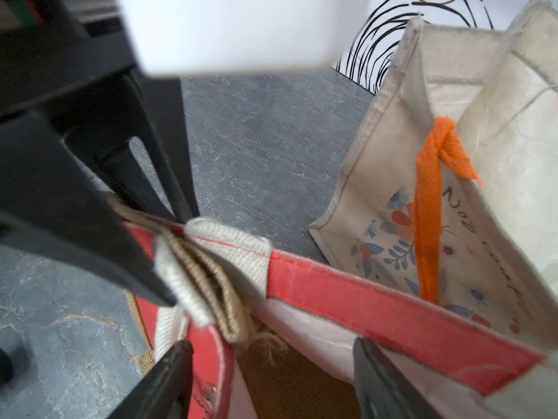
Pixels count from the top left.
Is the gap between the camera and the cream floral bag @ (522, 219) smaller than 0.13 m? No.
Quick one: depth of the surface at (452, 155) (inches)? I'd estimate 4.9 in.
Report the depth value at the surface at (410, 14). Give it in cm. I'd estimate 46.7 cm.
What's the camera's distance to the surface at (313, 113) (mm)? I'd estimate 501 mm.
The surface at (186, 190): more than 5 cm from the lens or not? Yes.
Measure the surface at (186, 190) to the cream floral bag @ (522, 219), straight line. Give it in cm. It's about 26.5 cm.
